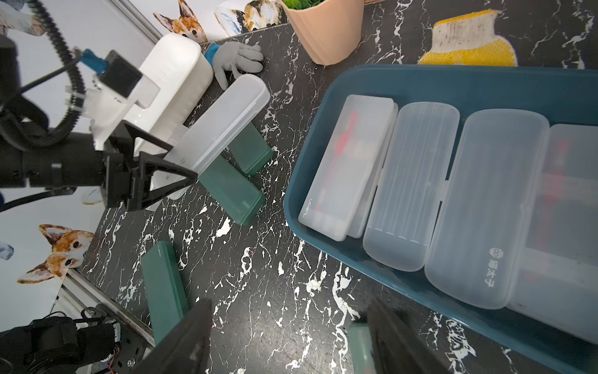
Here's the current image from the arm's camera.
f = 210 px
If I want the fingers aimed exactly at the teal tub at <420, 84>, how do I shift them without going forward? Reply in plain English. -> Getting the TCP in line with the teal tub at <420, 84> takes 17.5cm to the right and 8.0cm up.
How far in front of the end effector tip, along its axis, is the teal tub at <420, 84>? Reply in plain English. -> Only counting the approach direction, the teal tub at <420, 84> is forward of the fingertip plane by 25.3cm.
